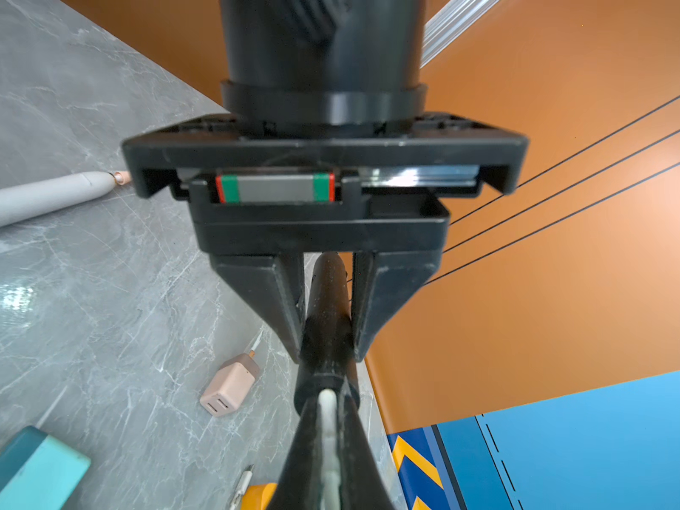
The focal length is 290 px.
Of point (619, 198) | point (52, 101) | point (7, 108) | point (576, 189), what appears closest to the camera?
point (7, 108)

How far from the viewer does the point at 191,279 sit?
323mm

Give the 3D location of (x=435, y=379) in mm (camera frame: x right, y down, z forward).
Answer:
(162, 197, 498)

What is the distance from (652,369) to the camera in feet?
1.180

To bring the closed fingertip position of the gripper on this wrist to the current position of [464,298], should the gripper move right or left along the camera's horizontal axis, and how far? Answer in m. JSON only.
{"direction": "right", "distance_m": 0.210}

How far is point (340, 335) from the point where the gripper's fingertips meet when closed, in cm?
2.7

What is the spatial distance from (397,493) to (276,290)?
0.055 meters

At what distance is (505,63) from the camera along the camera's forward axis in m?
0.506

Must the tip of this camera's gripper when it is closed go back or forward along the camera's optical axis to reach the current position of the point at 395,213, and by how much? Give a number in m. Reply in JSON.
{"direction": "back", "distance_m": 0.018}

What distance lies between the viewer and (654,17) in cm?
40.1

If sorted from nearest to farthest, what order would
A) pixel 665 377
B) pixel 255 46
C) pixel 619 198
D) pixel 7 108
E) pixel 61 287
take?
pixel 255 46 → pixel 61 287 → pixel 7 108 → pixel 665 377 → pixel 619 198

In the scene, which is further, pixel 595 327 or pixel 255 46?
pixel 595 327

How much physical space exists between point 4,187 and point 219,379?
235 mm

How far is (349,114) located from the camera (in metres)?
0.066

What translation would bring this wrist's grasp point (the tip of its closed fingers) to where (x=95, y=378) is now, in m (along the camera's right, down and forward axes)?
(-0.191, 0.043, 0.125)

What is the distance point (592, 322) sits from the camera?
395 mm

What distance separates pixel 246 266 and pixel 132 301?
0.832 ft

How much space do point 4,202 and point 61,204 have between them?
0.122ft

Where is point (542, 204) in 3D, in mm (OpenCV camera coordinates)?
(306, -73, 444)

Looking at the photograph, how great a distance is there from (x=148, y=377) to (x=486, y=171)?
29.8 centimetres

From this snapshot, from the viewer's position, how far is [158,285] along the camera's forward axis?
291 millimetres

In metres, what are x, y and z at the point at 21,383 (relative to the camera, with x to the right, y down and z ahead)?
(-0.219, 0.082, 0.189)

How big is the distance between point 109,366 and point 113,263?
9.0cm

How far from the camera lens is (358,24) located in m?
0.059

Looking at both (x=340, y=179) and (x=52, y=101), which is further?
(x=52, y=101)

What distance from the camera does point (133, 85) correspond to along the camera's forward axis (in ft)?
1.239

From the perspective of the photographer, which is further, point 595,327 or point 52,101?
point 595,327
